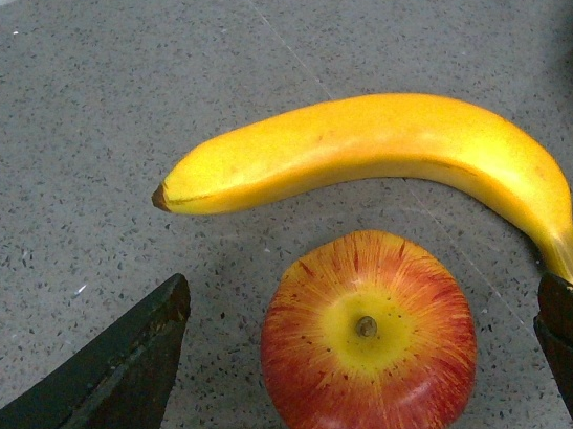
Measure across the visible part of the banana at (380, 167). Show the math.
Real span ≈ 15.9 cm
Opposite edges: (214, 137), (571, 203)
Span in pixels = sqrt((571 - 214)^2 + (203 - 137)^2) = 363 px
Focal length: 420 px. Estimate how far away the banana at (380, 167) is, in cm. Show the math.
Distance = focal length * real span / span in pixels = 420 * 15.9 / 363 = 18.4 cm
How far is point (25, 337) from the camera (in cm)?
17.5
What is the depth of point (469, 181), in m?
0.190
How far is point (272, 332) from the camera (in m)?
0.122
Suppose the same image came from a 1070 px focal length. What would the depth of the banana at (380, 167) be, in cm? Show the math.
Distance = focal length * real span / span in pixels = 1070 * 15.9 / 363 = 46.9 cm
